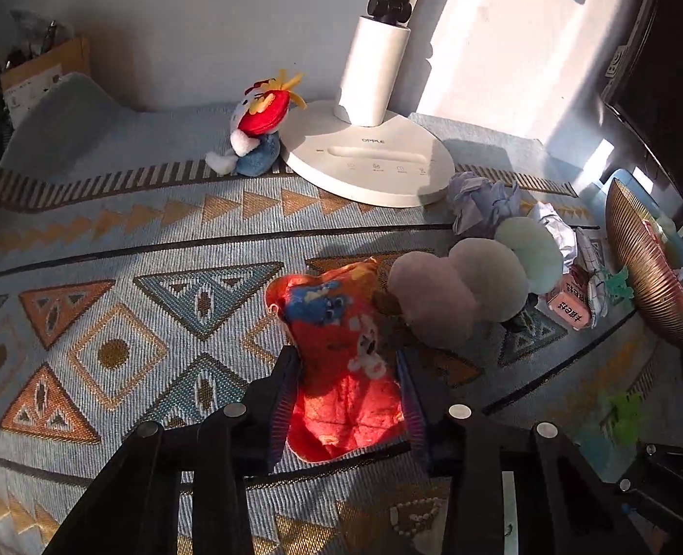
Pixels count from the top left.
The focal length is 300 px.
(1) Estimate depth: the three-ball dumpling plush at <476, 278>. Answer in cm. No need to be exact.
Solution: I'd say 14 cm.
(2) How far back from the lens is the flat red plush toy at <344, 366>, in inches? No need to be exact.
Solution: It's about 4 in away.
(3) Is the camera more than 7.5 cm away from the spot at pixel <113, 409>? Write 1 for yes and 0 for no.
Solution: 1
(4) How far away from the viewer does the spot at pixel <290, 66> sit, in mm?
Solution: Estimated at 249 mm.
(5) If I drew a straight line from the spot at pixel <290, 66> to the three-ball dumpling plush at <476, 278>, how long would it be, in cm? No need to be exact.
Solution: About 27 cm.
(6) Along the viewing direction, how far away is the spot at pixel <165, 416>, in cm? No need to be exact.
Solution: Depth: 11 cm.
